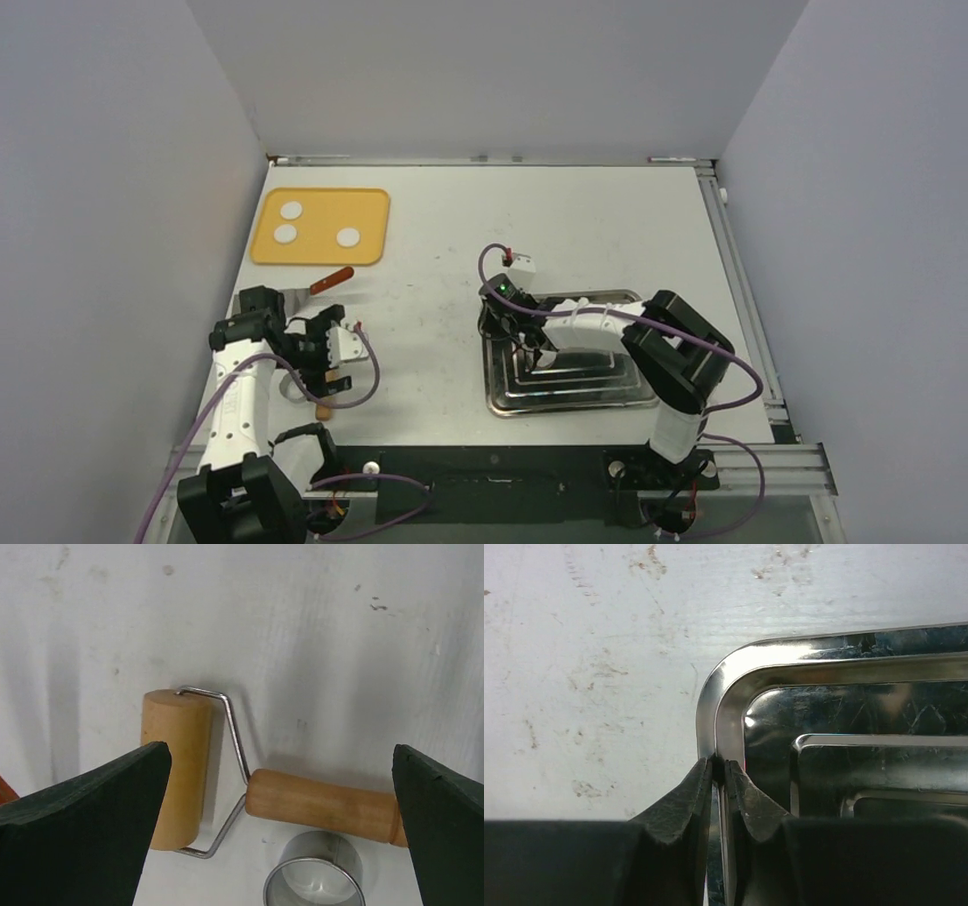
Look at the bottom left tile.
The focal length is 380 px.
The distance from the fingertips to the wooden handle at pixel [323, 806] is 3 inches.
